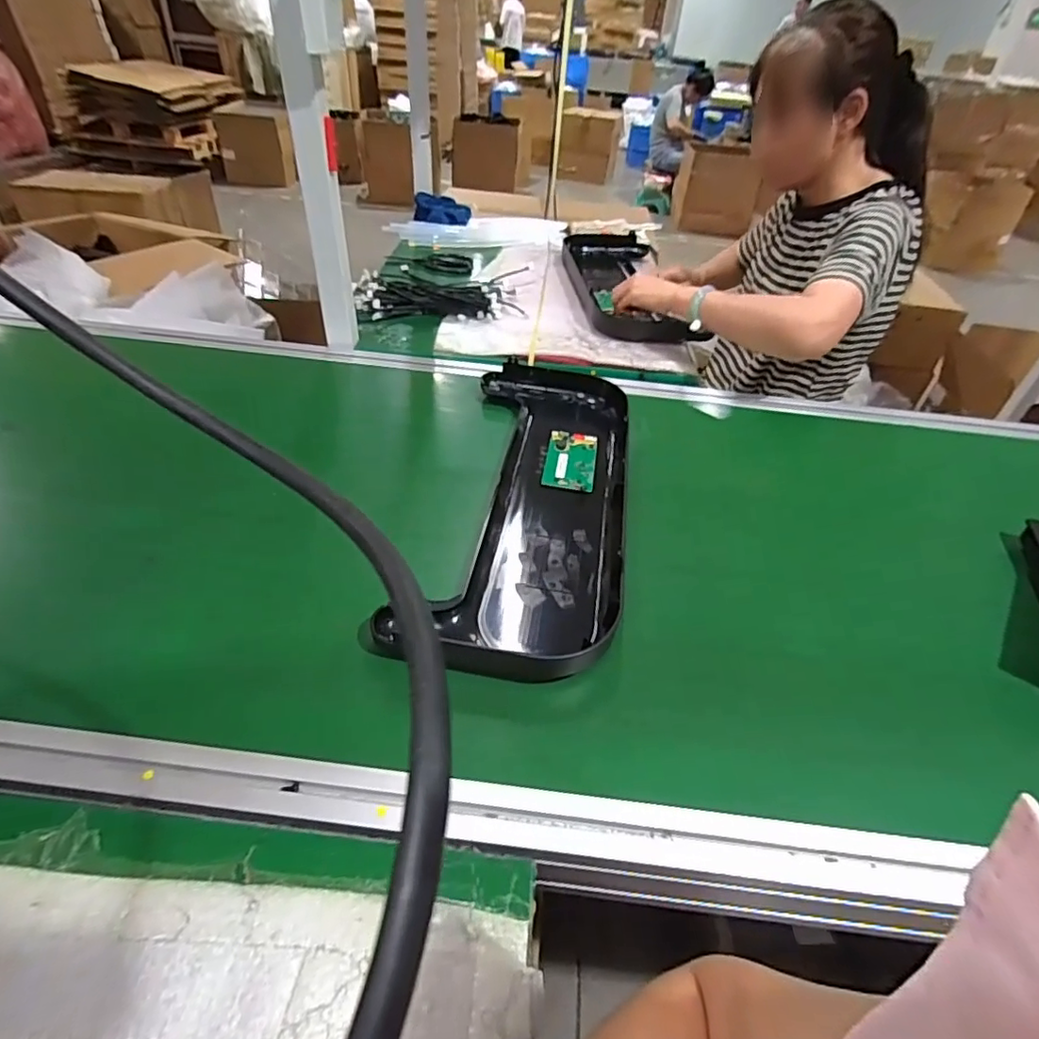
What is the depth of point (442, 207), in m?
1.393
